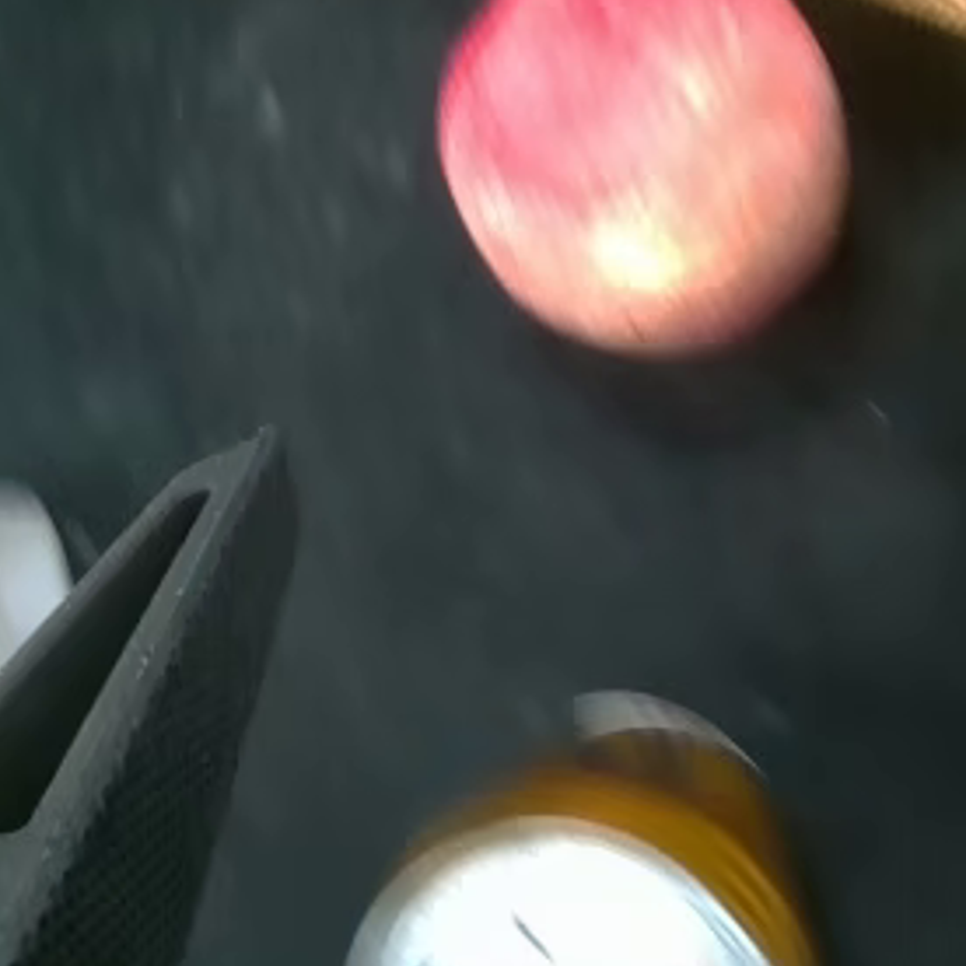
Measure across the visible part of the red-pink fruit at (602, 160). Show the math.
Actual size ≈ 6.3 cm
Edge pixels: (471, 226), (822, 51)
Size in pixels = √((822 - 471)² + (226 - 51)²) = 392 px
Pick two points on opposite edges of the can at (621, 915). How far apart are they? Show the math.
Actual size ≈ 6.3 cm
Edge pixels: (369, 915), (803, 915)
Size in pixels = 803 - 369 = 434 px
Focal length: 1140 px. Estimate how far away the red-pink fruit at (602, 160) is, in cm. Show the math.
Depth = focal length × actual size / size in pixels = 1140 × 6.3 / 392 = 18.3 cm
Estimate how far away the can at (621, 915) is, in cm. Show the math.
Depth = focal length × actual size / size in pixels = 1140 × 6.3 / 434 = 16.5 cm
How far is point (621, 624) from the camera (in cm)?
23.9
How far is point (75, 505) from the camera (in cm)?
25.2
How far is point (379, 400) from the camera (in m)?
0.244
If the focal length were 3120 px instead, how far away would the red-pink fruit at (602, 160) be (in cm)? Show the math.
Depth = focal length × actual size / size in pixels = 3120 × 6.3 / 392 = 50.1 cm
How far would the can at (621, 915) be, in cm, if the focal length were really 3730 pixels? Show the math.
Depth = focal length × actual size / size in pixels = 3730 × 6.3 / 434 = 54.1 cm
